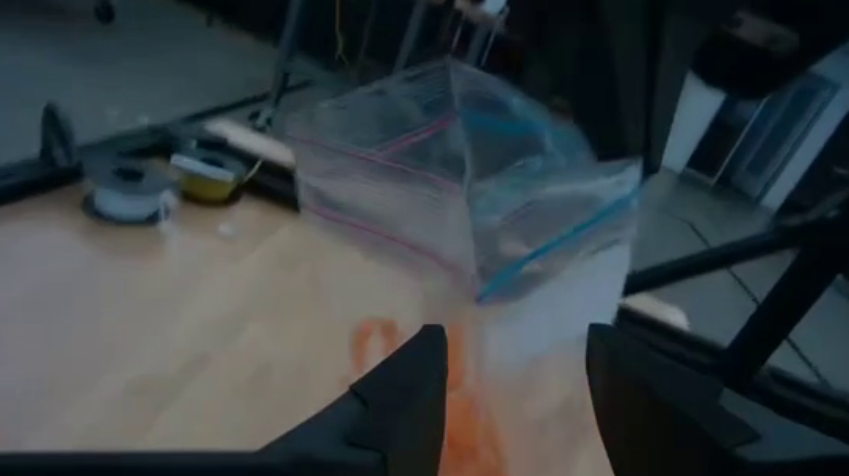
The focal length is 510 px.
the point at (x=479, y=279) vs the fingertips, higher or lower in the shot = higher
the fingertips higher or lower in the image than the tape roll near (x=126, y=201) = lower
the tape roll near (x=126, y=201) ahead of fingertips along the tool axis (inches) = 13
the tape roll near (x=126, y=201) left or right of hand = left
